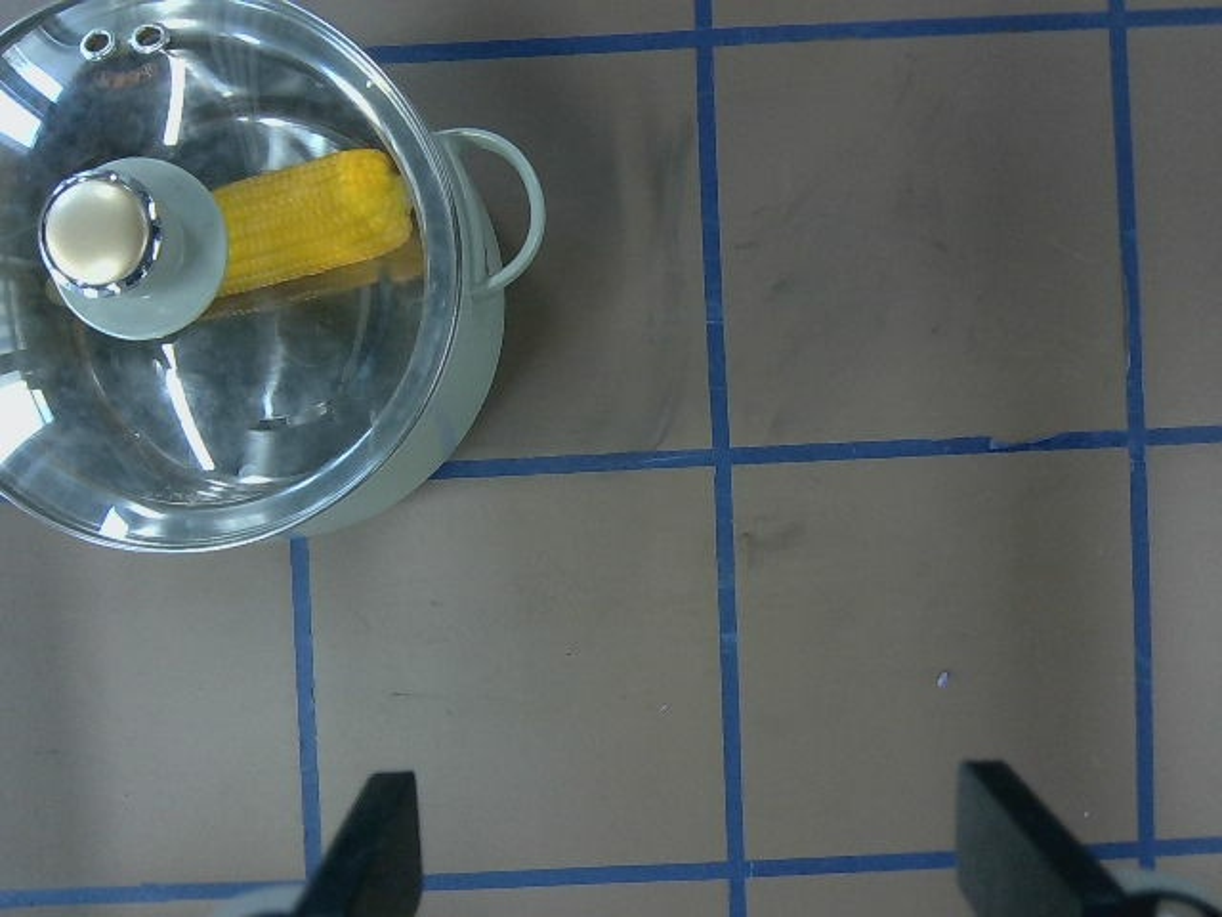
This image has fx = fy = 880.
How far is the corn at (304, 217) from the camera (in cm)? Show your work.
Actual span: about 4.9 cm
Endpoints: (291, 167), (319, 272)
Span in the image = sqrt((319 - 291)^2 + (272 - 167)^2) = 109 px
Depth = focal length * actual span / span in the image = 880 * 4.9 / 109 = 39.6 cm
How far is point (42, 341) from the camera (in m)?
0.407
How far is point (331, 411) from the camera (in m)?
0.438
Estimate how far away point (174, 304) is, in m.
0.329
